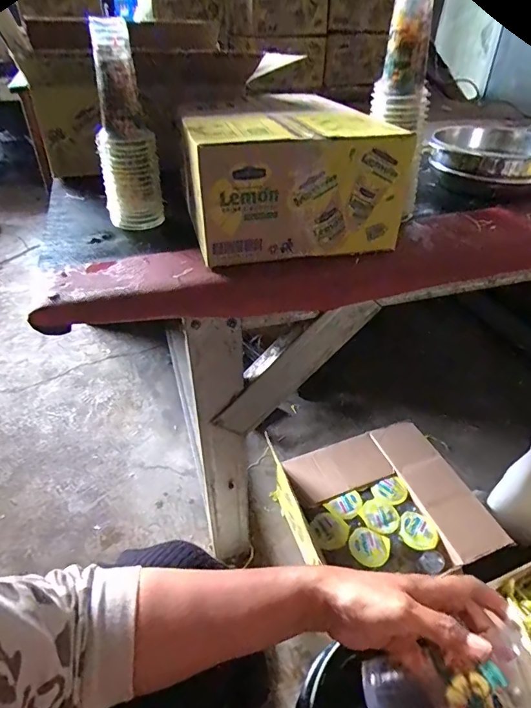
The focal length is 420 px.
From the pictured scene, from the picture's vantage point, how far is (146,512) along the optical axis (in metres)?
0.98

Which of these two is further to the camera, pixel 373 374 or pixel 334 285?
pixel 373 374

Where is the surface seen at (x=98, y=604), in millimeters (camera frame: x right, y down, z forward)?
(-126, 190, 316)

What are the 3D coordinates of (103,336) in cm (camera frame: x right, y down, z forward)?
(-53.6, -5.7, 138.4)

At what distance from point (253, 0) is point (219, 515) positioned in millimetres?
1326

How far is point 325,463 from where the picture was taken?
91.4cm

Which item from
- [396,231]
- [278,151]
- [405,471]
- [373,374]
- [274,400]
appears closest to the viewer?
[278,151]

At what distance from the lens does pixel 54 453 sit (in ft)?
3.54

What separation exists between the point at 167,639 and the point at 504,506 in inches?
29.49

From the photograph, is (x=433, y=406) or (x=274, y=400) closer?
(x=274, y=400)

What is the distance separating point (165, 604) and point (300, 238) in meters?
0.38

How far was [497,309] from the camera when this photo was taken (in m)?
1.13

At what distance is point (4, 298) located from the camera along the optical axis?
60.88 inches

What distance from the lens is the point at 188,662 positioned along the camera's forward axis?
330 mm

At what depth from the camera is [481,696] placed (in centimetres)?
28.0

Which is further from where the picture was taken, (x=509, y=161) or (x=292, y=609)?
(x=509, y=161)

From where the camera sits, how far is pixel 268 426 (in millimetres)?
1180

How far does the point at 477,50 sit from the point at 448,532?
7.409 ft

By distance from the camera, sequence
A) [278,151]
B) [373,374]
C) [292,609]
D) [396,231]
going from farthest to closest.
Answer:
[373,374]
[396,231]
[278,151]
[292,609]

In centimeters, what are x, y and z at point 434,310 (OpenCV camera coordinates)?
(46.3, -11.9, 114.4)

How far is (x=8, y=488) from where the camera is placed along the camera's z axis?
100.0cm

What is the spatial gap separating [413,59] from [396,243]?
0.21 m

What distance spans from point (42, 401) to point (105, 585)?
40.52 inches
